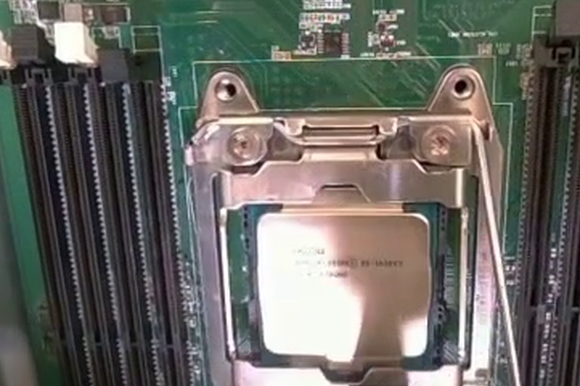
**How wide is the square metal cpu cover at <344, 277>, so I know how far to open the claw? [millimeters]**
~43 mm

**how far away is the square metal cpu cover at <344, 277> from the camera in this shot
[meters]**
~0.155 m

